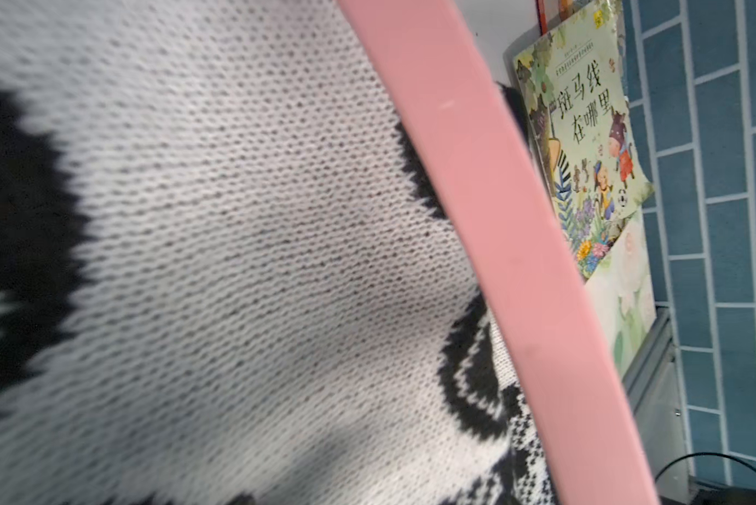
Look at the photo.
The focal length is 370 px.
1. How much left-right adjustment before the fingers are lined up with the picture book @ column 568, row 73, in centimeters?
Roughly 16 centimeters right.
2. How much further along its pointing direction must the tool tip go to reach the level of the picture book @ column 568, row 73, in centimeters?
Approximately 27 centimeters.
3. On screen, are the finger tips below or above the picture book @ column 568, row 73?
The finger tips appear below the picture book @ column 568, row 73 in the photo.
